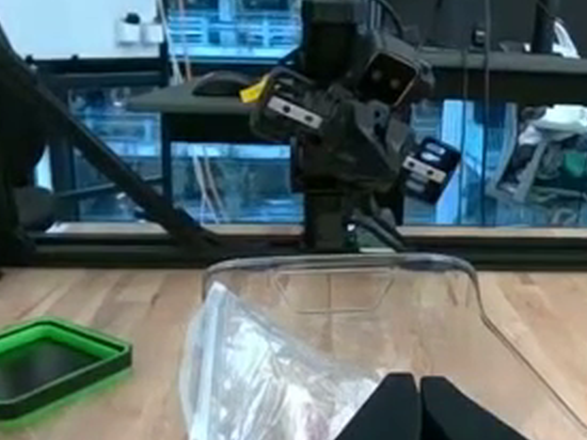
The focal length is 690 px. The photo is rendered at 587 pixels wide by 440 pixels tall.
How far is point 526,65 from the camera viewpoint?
3.705 ft

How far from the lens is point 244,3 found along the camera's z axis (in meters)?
3.431

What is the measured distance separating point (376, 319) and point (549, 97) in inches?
26.94

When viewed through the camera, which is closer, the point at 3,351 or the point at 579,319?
the point at 3,351

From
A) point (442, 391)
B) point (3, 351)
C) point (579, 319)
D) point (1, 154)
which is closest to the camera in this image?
point (442, 391)

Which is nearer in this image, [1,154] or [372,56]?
[372,56]

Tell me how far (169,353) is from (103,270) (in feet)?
0.784

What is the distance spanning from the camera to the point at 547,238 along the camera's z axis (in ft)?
2.757

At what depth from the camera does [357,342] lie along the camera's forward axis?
57.2cm

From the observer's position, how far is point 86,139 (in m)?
0.738

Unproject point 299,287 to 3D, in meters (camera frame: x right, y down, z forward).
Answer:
(0.008, 0.070, 0.707)

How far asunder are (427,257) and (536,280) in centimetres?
12.0

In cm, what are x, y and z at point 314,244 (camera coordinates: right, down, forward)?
(2.5, 2.8, 75.5)

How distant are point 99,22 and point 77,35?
4.04 inches

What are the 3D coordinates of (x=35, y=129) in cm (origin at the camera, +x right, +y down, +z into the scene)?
(-27.5, -9.5, 77.8)

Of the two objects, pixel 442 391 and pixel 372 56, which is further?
pixel 372 56

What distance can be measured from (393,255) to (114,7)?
256.1cm

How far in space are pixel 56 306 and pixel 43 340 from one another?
0.100 meters

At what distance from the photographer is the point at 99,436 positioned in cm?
43.6

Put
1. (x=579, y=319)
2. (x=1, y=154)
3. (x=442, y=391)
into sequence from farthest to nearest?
1. (x=1, y=154)
2. (x=579, y=319)
3. (x=442, y=391)

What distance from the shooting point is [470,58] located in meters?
1.119

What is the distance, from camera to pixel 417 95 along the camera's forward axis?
597mm

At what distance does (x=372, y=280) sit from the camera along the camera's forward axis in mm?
721
